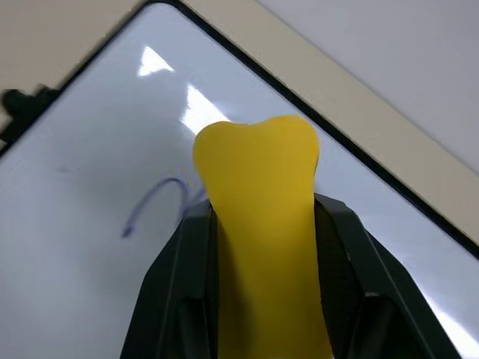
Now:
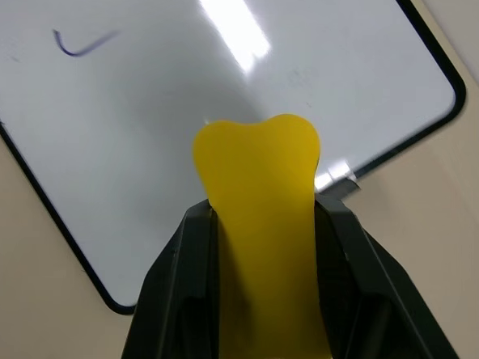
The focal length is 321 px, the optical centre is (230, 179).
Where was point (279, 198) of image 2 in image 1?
moved
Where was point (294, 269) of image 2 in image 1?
moved
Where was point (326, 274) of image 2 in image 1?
on the gripper
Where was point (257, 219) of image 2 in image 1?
moved
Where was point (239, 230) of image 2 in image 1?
moved
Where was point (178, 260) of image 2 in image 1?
on the gripper
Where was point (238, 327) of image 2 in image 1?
moved
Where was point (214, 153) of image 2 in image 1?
moved
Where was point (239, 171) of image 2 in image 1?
moved
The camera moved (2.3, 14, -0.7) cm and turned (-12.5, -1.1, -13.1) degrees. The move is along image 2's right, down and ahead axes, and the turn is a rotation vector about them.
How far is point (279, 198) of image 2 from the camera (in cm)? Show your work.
In image 1: it moved, so can't triangulate
Depth by eye ≈ 8.3 cm
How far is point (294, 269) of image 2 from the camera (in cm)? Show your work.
In image 1: it moved, so can't triangulate
Depth by eye ≈ 8.0 cm
